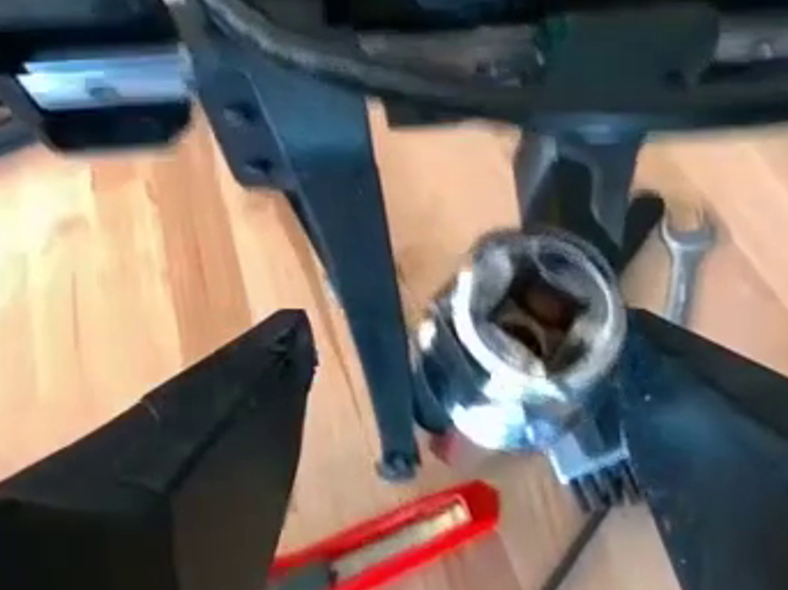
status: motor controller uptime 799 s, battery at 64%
For a straight-on approach to the socket located at column 519, row 335, what lateral and vertical repositioning does the gripper need first? Report lengths in mm. right by 5 mm / up by 8 mm
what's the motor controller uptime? 799 s
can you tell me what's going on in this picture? a robot gripper with dark fingers is at a shiny metal socket above a wooden surface, with a wrench and a red-handled tool lying nearby.
Estimate the camera's range to the socket located at column 519, row 335. Report lengths in mm. 97 mm
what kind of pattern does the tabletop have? wood grain planks
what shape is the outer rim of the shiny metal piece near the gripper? round
